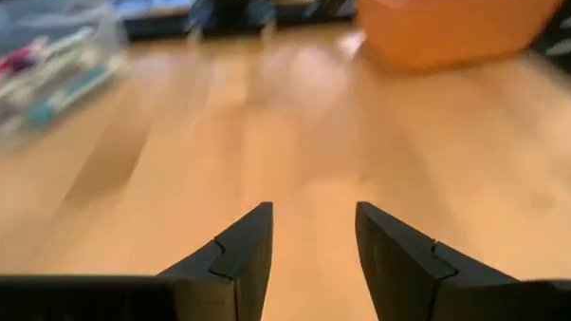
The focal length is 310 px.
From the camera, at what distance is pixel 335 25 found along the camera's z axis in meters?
0.468

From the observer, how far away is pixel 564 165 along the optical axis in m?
0.229

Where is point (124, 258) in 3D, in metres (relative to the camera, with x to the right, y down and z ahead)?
(-0.103, 0.063, 0.198)

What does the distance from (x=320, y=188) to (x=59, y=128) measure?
0.901ft

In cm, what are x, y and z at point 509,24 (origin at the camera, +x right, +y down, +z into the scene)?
(23.7, -14.4, 31.9)

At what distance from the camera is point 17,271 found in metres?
0.196

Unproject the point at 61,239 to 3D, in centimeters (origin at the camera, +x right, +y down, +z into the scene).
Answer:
(-15.5, 5.5, 21.2)

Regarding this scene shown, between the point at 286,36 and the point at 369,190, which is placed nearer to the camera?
the point at 369,190

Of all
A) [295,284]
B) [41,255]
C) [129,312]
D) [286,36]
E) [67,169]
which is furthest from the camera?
[286,36]

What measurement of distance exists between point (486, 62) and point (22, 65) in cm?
50.1

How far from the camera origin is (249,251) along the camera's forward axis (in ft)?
0.222

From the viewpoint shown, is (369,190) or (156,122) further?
(156,122)

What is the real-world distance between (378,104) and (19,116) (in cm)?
34.7

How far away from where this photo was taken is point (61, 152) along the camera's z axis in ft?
0.932

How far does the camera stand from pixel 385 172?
237 mm

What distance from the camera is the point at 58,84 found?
321 mm

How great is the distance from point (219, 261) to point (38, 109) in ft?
1.119

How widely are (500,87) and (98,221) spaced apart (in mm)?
389

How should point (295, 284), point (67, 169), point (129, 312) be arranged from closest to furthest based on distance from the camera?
1. point (129, 312)
2. point (295, 284)
3. point (67, 169)

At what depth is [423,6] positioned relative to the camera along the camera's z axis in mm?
280

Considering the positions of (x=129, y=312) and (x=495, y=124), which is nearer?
(x=129, y=312)

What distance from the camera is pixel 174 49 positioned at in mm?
437

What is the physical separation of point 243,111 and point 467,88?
23.3 centimetres
